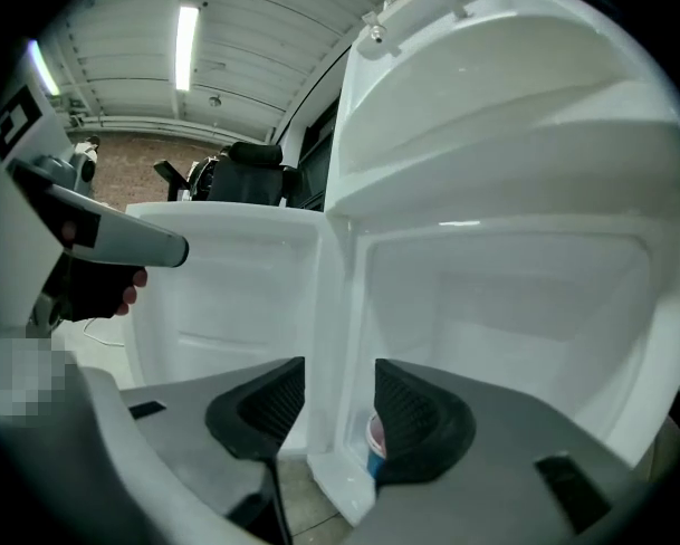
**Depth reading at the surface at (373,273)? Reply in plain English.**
The surface at (373,273) sits 175 mm from the camera.

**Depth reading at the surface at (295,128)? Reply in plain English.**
The surface at (295,128) sits 2040 mm from the camera.

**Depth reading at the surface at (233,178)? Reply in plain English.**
The surface at (233,178) sits 842 mm from the camera.

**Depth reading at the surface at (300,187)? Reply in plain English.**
The surface at (300,187) sits 658 mm from the camera.

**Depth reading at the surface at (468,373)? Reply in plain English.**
The surface at (468,373) sits 195 mm from the camera.

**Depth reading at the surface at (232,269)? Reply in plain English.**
The surface at (232,269) sits 192 mm from the camera.

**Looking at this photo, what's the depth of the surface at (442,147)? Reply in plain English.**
Seen from the camera, the surface at (442,147) lies at a depth of 70 mm.

